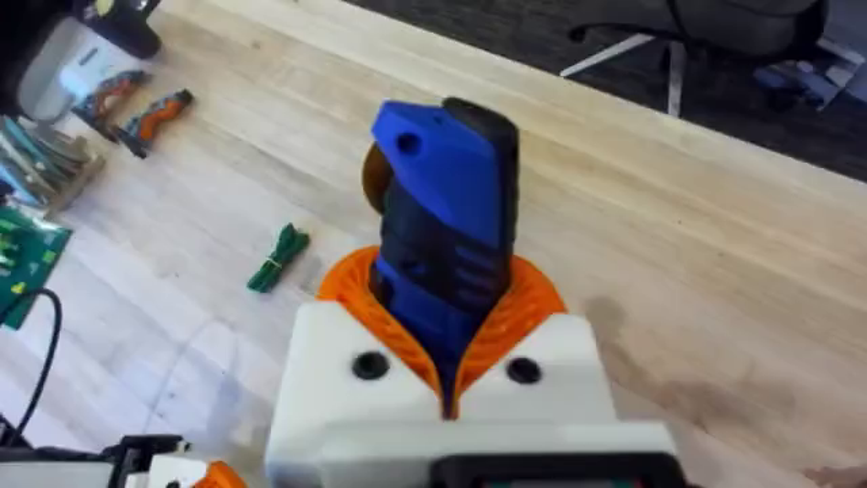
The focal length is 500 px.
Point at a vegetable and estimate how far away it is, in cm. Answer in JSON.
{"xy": [278, 258], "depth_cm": 63.7}
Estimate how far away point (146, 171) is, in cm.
75.9
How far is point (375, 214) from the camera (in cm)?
64.7
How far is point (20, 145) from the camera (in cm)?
69.1
